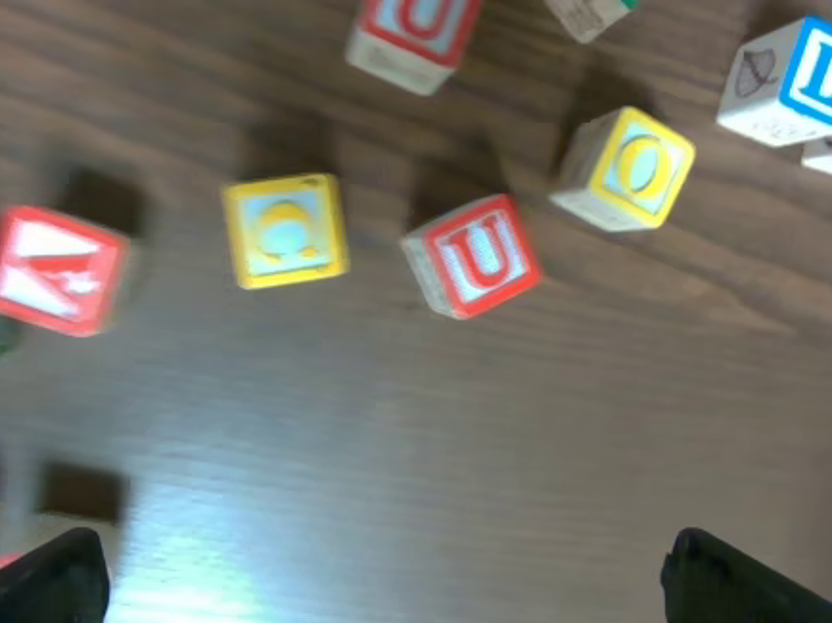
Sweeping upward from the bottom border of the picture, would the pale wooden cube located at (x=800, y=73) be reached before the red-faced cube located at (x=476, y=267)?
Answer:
no
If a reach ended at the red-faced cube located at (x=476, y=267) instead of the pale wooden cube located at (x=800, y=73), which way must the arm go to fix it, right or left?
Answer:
right
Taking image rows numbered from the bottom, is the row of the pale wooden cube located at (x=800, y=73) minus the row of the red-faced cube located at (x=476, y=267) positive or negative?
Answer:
positive
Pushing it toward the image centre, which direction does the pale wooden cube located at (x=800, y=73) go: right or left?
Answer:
left
